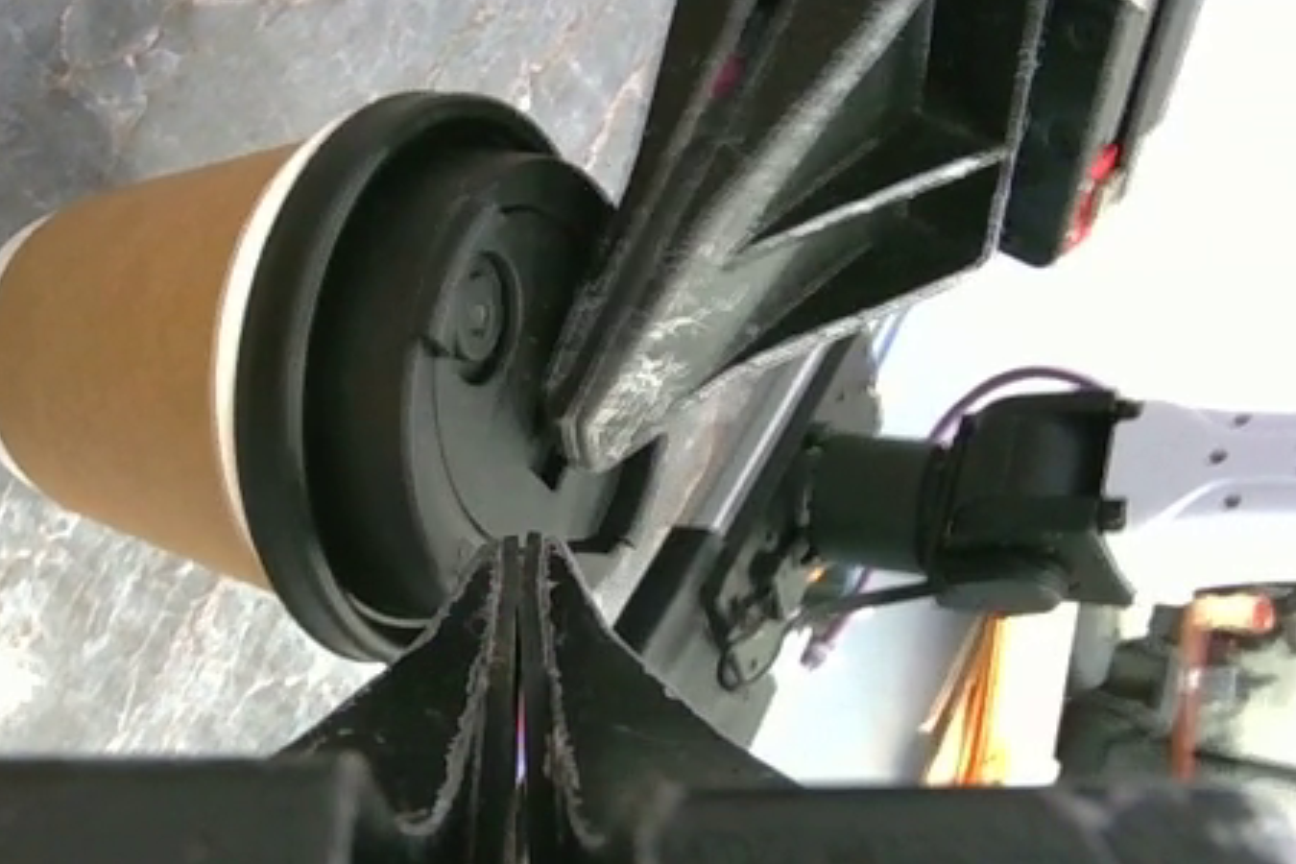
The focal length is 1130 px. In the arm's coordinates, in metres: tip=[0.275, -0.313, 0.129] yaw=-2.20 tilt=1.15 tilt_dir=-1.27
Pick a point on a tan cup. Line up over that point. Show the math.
Tan cup: at (108, 312)
Where the gripper would land: (40, 501)
Error right in the picture ~ -0.020 m, after correcting for the viewing angle (in raw pixels, the point is right of the landing spot)
Error up in the picture ~ 0.035 m
Picture right, in the arm's axes = (cos(yaw), sin(yaw)) = (cos(-2.20), sin(-2.20)) = (-0.589, -0.808)
Picture up, in the arm's axes = (-sin(yaw), cos(yaw)) = (0.808, -0.589)
Move = error right * picture right + error up * picture up = -0.020 * (-0.589, -0.808) + 0.035 * (0.808, -0.589) = (0.040, -0.004) m
Target = tip + move = (0.275, -0.313) + (0.040, -0.004) = (0.315, -0.317) m
Length of the move = sqrt(0.040**2 + (-0.004)**2) = 0.040 m
Lined up to begin with (within 0.02 m)? 0.040 >= 0.02, so no
